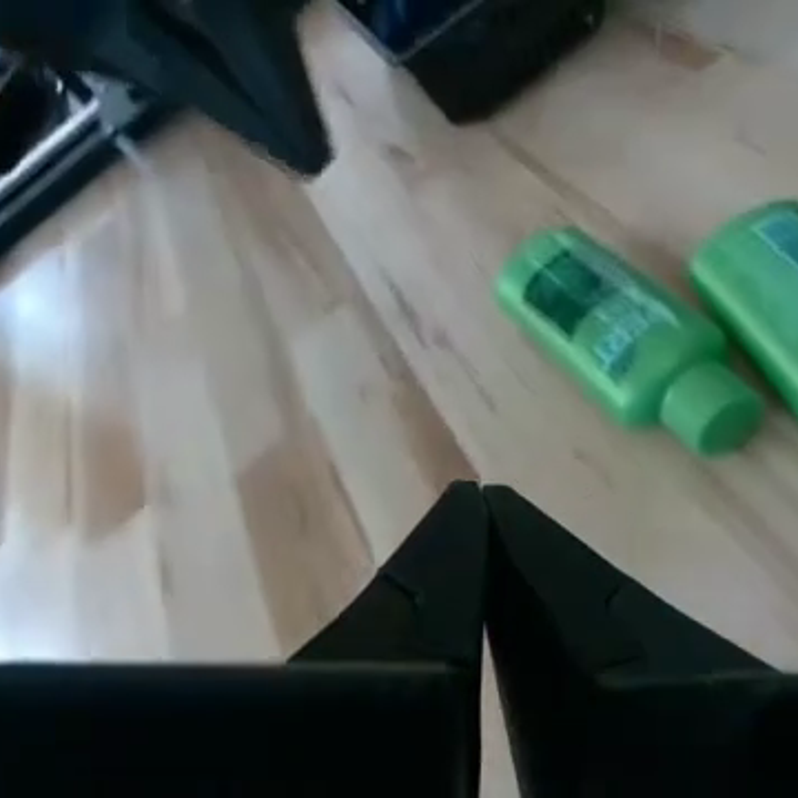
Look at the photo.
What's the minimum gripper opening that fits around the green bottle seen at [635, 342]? about 3.8 cm
